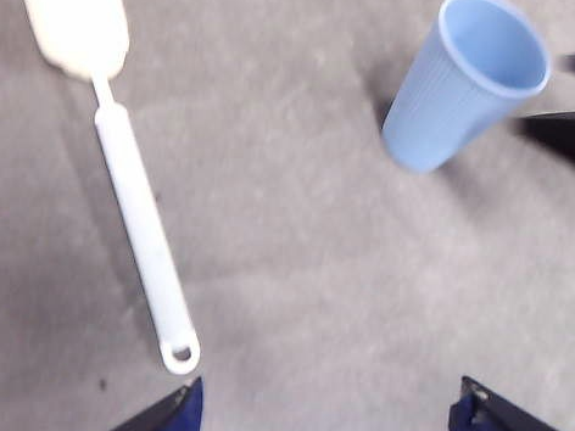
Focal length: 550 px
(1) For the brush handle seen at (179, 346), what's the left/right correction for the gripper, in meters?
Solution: left by 0.083
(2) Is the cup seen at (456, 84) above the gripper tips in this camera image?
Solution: yes
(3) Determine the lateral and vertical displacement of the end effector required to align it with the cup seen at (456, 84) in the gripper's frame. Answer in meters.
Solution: right by 0.074; up by 0.068
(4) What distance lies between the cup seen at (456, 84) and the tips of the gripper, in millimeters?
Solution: 255
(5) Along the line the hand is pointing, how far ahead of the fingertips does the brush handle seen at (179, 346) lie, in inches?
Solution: 6.3
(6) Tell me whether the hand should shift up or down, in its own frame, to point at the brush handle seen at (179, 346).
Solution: down
